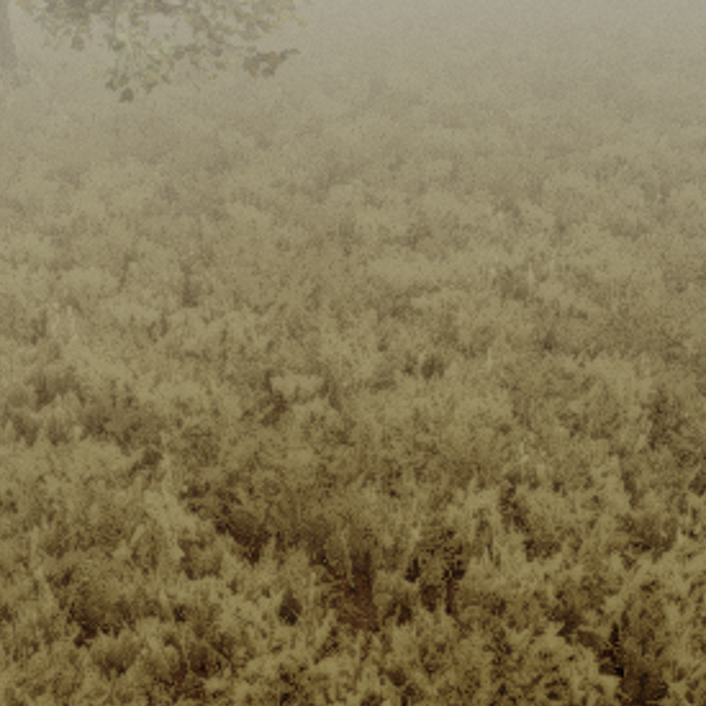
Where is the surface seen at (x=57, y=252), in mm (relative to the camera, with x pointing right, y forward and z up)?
(-3000, 7947, 1007)

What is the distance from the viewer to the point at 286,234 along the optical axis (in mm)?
8647

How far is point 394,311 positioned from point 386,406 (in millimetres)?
2118

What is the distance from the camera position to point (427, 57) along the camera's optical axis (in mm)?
16050

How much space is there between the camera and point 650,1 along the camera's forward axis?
22.6 m

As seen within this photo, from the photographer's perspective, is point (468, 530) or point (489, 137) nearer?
point (468, 530)

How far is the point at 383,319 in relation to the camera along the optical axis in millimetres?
7111

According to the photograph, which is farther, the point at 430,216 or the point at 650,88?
the point at 650,88

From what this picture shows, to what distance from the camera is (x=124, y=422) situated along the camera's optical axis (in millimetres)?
5601

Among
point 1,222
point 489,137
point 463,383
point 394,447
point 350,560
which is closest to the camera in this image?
point 350,560

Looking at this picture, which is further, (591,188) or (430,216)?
(591,188)

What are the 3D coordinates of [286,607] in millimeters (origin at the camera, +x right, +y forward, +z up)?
(-422, 5026, -1429)

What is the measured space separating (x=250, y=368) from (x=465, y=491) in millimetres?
1915

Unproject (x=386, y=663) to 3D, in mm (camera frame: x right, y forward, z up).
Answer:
(127, 4671, -1571)

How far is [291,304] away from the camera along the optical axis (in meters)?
6.89

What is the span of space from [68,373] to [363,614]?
2898 mm

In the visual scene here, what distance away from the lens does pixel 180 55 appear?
28.0ft

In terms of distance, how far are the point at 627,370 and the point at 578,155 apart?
5.75 m

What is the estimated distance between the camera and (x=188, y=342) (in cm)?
625

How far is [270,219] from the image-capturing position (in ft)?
26.9

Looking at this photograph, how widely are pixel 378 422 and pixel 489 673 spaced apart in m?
1.95

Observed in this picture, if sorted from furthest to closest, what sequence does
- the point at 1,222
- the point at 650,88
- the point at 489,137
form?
1. the point at 650,88
2. the point at 489,137
3. the point at 1,222

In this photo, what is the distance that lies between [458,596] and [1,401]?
3.31m
